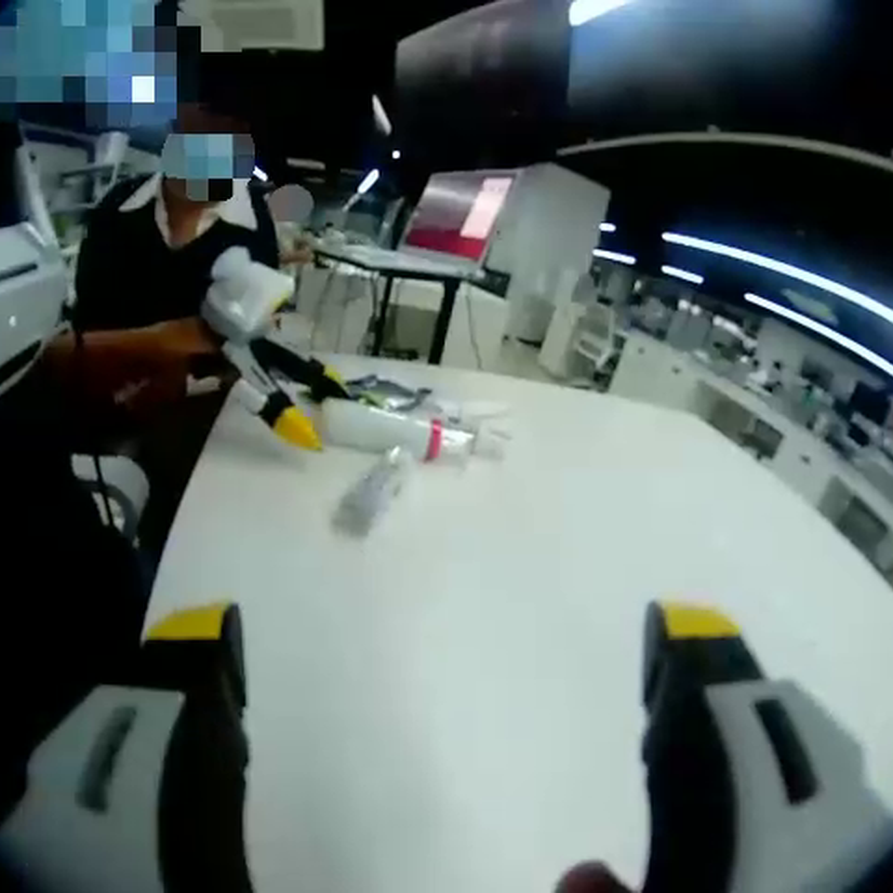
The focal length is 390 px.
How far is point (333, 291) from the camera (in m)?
1.921
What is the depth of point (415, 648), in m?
0.219
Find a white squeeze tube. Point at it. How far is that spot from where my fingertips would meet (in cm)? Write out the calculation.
Where the fingertips would meet: at (475, 599), depth ≈ 12.8 cm
White squeeze tube: at (359, 426), depth ≈ 39.9 cm
Ahead = object depth - fingertip depth = 39.9 - 12.8 = 27.1 cm
Right of the fingertips ≈ -9.8 cm
Down from the fingertips ≈ -6.9 cm
Total distance = √(ahead² + right² + down²) = √(27.1² + (-9.8)² + (-6.9)²) = 29.6 cm
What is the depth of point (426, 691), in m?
0.193
